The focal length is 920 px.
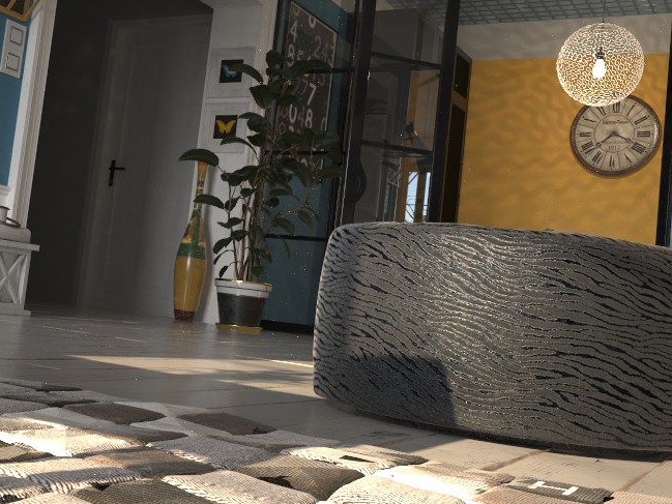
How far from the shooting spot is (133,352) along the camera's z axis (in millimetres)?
2527

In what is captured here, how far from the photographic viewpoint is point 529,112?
829 centimetres

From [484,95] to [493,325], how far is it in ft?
24.0

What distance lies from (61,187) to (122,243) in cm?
73

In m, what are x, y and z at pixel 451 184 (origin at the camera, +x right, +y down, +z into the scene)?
(1.03, -0.60, 8.27)

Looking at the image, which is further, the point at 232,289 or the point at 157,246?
the point at 157,246

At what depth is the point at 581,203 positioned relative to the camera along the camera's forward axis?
26.3 ft

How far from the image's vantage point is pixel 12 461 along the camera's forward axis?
77cm

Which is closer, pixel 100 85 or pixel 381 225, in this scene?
pixel 381 225

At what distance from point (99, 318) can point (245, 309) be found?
37.1 inches

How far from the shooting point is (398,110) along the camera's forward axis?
5.66m

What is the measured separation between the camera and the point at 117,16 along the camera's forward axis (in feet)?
23.5

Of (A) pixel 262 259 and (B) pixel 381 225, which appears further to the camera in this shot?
(A) pixel 262 259

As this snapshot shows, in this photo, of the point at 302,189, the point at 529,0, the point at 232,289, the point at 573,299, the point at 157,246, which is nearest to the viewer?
the point at 573,299

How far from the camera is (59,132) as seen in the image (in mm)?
7314

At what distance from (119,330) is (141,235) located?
3.39 metres

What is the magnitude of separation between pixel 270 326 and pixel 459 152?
306 centimetres

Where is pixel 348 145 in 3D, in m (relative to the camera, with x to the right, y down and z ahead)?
(0.07, -0.65, 5.54)

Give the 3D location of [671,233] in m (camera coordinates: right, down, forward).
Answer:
(1.81, -0.10, 5.09)

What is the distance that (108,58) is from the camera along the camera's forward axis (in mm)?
7226

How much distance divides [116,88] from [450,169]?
301 centimetres

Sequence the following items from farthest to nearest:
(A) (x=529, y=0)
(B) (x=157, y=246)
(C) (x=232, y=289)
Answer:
1. (A) (x=529, y=0)
2. (B) (x=157, y=246)
3. (C) (x=232, y=289)

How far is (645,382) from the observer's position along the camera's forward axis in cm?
144
